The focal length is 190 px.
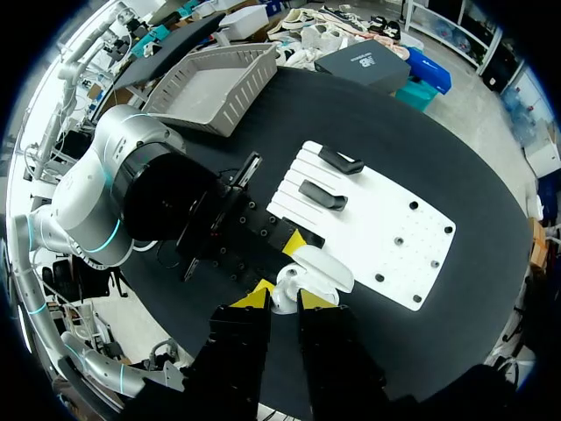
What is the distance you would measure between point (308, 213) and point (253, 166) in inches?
5.51

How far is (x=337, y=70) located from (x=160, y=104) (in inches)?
22.19

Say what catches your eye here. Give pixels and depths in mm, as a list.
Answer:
- earbud (285, 294): 123 mm
- open case (322, 267): 117 mm

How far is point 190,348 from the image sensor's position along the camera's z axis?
1.005ft

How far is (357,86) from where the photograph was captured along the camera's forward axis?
0.285 m

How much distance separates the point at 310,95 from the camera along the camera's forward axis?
305 millimetres

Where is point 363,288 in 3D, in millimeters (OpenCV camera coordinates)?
(119, 104, 248)

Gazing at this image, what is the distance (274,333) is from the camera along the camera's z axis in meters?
0.271

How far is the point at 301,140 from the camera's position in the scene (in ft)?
0.975

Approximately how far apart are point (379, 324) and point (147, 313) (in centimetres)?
198.7

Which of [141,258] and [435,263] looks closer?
[435,263]

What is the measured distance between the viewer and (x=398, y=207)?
241mm

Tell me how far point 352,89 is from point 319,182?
224mm

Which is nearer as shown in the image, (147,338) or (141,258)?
(141,258)

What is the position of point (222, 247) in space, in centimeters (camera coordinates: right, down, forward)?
(-5.1, 2.3, 14.6)

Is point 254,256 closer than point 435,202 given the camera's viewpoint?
Yes

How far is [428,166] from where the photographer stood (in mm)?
240

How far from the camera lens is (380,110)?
26.9 cm
